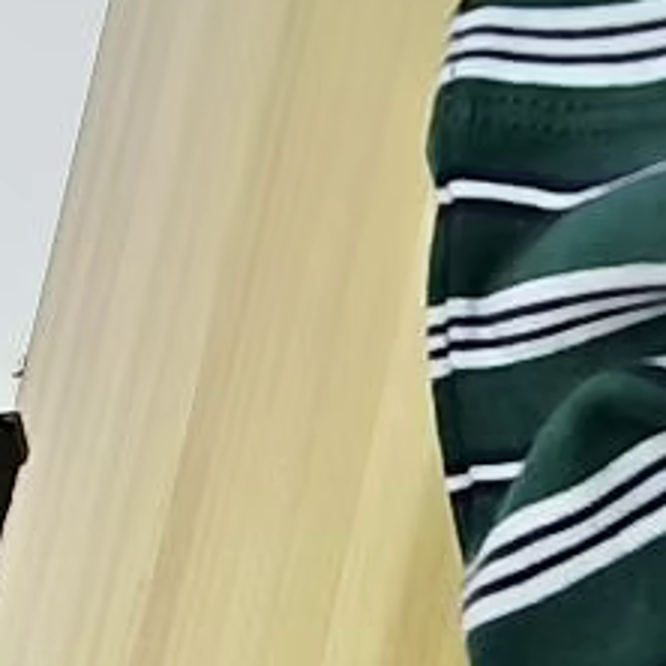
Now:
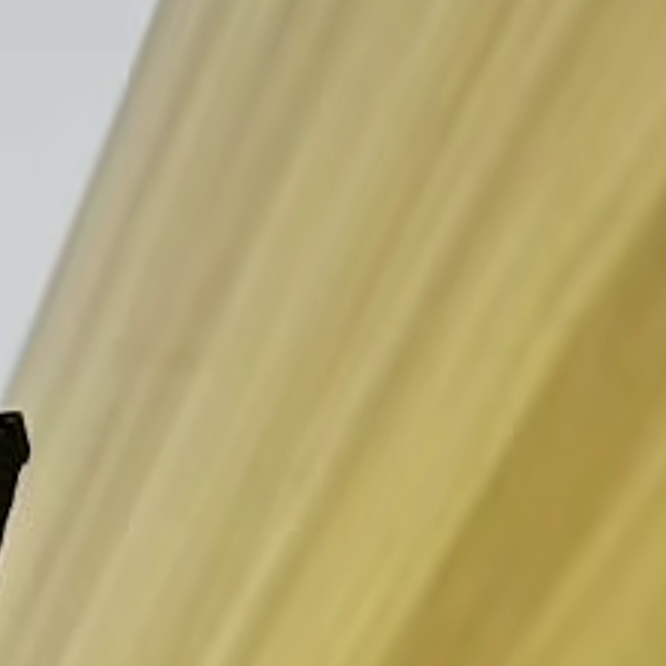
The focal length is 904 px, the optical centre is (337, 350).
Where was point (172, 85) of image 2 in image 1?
out of view
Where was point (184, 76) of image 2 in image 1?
out of view
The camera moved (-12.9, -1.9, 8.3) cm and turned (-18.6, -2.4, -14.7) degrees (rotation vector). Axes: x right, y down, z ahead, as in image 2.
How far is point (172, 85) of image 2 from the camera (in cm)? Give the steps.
Match in image 1: out of view, so can't triangulate
Estimated depth ≈ 53.6 cm
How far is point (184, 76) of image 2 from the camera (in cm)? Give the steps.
Match in image 1: out of view, so can't triangulate
Estimated depth ≈ 52.5 cm
